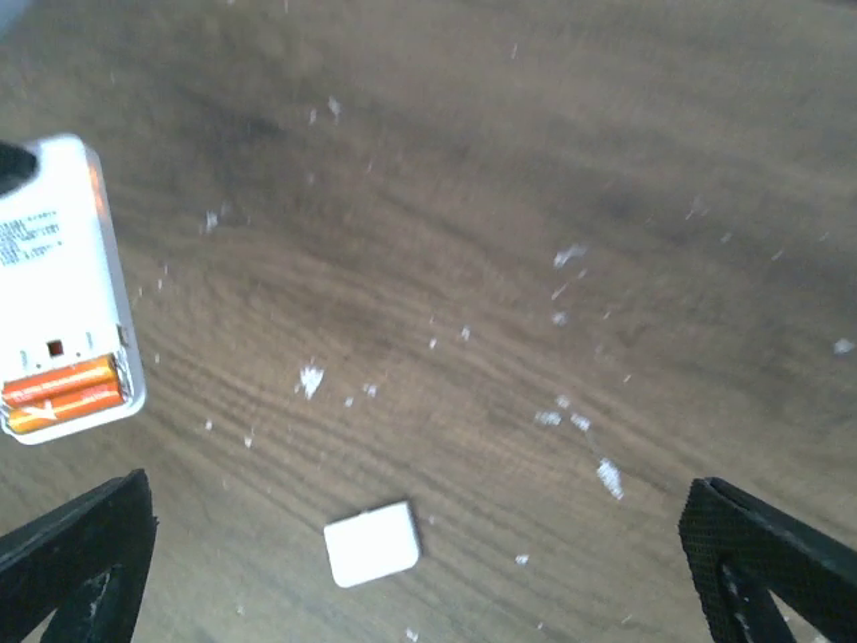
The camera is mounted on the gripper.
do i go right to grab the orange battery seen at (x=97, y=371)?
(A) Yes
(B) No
B
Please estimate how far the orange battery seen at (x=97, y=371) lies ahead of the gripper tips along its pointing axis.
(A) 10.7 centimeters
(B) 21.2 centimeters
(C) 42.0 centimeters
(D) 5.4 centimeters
A
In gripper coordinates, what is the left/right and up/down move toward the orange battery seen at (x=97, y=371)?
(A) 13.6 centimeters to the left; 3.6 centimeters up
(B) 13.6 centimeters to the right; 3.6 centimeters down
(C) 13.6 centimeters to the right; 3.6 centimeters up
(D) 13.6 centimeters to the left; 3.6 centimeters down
D
